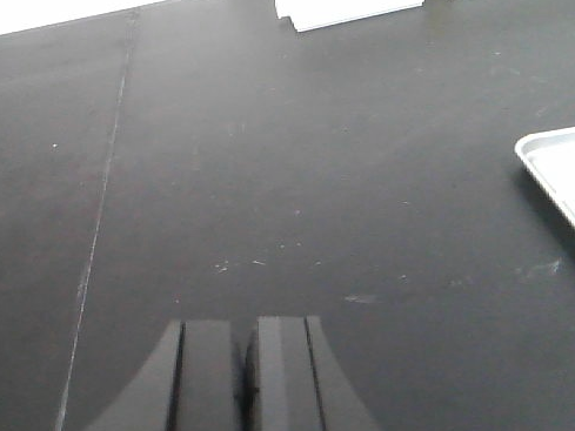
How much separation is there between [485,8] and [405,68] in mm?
129

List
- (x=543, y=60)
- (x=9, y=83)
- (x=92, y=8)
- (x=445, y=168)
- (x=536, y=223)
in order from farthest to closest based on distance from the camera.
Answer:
(x=92, y=8), (x=9, y=83), (x=543, y=60), (x=445, y=168), (x=536, y=223)

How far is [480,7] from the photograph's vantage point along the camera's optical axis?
0.551 metres

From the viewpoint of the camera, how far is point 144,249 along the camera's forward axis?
0.346m

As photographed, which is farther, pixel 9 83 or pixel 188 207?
pixel 9 83

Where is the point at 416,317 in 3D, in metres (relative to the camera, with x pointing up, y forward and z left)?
(-0.048, 0.277, -0.060)

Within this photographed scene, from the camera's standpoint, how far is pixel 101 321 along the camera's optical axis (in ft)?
0.995

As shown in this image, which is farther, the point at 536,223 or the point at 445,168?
the point at 445,168

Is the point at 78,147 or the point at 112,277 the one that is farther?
the point at 78,147

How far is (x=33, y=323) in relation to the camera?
0.308m

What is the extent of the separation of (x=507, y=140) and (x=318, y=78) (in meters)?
0.173

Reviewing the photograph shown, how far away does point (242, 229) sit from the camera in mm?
347

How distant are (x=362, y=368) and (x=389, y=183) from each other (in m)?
0.136

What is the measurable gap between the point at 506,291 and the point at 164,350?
0.722 feet

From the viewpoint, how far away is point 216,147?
16.83 inches

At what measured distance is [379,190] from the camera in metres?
0.357

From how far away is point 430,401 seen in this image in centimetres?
24.3

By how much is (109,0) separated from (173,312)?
1.868ft

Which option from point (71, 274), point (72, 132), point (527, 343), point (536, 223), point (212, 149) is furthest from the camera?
point (72, 132)

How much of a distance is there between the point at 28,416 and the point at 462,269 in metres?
0.218

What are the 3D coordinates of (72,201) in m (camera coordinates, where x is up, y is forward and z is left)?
(0.010, 0.398, 0.151)

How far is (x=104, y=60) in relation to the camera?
59.9 centimetres

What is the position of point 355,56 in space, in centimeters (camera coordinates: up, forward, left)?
(13.7, 50.9, -5.9)
